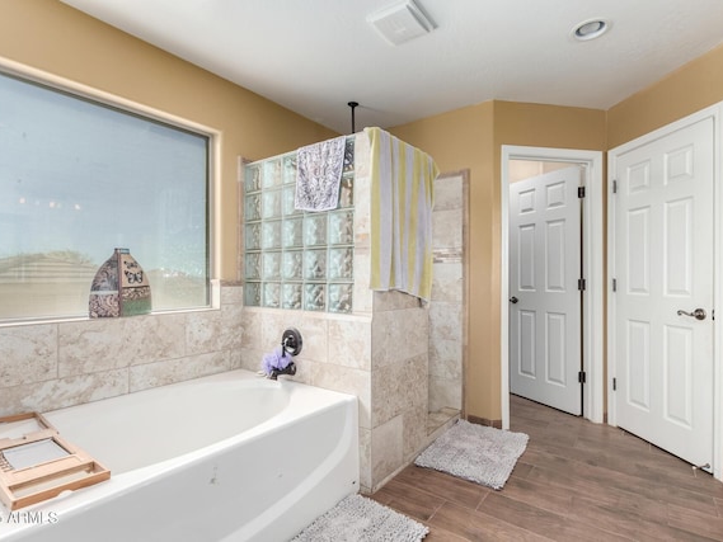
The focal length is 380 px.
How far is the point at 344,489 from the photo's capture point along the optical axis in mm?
1858

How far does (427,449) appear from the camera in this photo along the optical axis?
7.67ft

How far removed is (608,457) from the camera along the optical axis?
7.43 feet

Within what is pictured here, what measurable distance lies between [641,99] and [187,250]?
314 cm

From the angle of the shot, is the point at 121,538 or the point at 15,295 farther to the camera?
the point at 15,295

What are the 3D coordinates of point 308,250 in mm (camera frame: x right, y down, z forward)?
(-313, -120, 2271)

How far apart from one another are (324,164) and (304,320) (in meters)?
0.89

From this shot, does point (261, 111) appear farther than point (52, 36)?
Yes

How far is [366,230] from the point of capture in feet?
6.46

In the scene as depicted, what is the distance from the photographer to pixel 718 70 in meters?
2.01

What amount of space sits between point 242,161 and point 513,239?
8.17ft

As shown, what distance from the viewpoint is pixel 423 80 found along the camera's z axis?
2.48 metres

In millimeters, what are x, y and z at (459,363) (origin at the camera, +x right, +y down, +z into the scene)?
(749, 707, 2881)

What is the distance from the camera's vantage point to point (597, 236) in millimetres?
2776

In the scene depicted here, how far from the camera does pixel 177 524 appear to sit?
121 cm

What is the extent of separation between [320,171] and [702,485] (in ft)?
8.67

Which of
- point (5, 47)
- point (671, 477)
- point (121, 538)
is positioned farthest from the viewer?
point (671, 477)

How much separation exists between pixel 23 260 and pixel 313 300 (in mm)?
1354

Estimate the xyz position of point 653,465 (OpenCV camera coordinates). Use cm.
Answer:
(171, 114, 217)

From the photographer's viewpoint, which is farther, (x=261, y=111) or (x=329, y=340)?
(x=261, y=111)

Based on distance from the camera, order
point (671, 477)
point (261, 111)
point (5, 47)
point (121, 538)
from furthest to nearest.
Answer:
point (261, 111) > point (671, 477) > point (5, 47) > point (121, 538)

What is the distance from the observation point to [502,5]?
5.79ft

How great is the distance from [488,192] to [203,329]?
2.14 m
